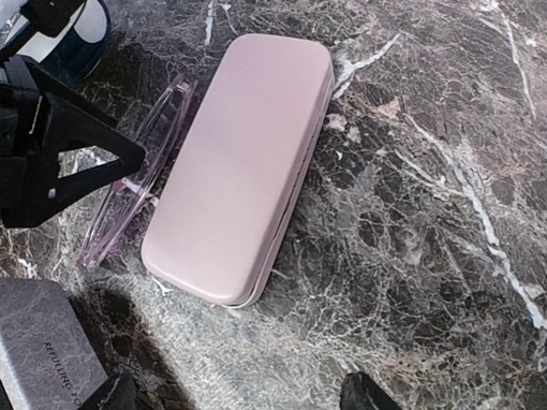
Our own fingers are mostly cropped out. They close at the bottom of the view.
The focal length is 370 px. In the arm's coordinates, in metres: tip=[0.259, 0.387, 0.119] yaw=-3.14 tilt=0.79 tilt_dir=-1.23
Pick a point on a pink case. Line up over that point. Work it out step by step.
Pink case: at (211, 243)
Spot straight below the gripper: (300, 353)
Error right in the picture ≈ -0.041 m
Error up in the picture ≈ 0.060 m
Picture right, in the arm's axes = (cos(yaw), sin(yaw)) = (cos(-3.14), sin(-3.14)) = (-1.000, -0.002)
Picture up, in the arm's axes = (-sin(yaw), cos(yaw)) = (0.002, -1.000)
Move = error right × picture right + error up × picture up = -0.041 × (-1.000, -0.002) + 0.060 × (0.002, -1.000) = (0.041, -0.060) m
Goal = tip + move = (0.259, 0.387) + (0.041, -0.060) = (0.300, 0.327) m
Length of the move = √(0.041² + (-0.060)²) = 0.073 m
Already lined up (within 0.02 m)? 0.073 ≥ 0.02, so no
